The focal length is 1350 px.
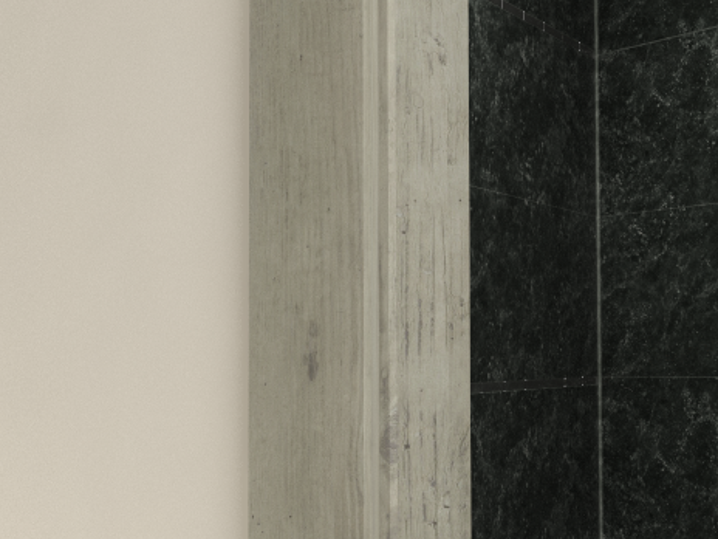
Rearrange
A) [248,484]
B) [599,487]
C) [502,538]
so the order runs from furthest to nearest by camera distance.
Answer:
[599,487], [502,538], [248,484]

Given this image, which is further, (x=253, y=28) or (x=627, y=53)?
(x=627, y=53)

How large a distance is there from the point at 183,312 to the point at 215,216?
11 centimetres

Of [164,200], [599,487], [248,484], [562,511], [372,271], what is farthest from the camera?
[599,487]

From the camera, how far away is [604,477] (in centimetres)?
455

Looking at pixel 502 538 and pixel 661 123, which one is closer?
pixel 502 538

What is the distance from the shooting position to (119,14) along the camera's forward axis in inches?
61.6

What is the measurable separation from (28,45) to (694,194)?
292cm

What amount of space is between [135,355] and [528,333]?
2.68m

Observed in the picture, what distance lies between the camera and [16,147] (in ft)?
5.47

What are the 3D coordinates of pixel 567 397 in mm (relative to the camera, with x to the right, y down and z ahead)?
(656, 412, 4345)

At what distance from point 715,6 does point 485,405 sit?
1.47 metres

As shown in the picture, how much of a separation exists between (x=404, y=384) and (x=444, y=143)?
24 cm

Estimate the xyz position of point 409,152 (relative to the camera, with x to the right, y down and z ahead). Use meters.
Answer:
(0.05, -0.11, 1.32)

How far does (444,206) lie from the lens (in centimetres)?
136

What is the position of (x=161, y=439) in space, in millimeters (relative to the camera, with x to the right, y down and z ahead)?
(-197, 176, 1494)

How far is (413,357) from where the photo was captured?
1311 millimetres

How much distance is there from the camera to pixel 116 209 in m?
1.55

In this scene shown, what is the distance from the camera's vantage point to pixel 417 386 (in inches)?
51.7

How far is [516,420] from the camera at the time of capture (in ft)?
13.2

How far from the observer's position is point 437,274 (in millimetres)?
1344

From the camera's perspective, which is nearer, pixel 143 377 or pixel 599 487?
pixel 143 377

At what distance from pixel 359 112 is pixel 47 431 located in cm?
55
